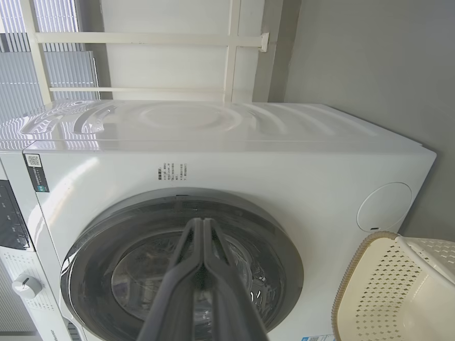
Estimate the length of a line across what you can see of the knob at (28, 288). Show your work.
Real size ≈ 5.0 cm
Edge pixels: (17, 277), (35, 295)
Size in pixels = √((35 − 17)² + (295 − 277)²) = 25 px
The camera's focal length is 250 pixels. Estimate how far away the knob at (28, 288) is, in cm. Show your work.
Distance from the camera = focal length × real size / size in pixels = 250 × 5.0 / 25 = 50.0 cm
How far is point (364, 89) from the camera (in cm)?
58.4
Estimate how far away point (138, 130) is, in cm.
44.9
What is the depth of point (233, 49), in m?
0.958
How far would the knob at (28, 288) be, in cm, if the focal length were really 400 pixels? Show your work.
Distance from the camera = focal length × real size / size in pixels = 400 × 5.0 / 25 = 80.0 cm
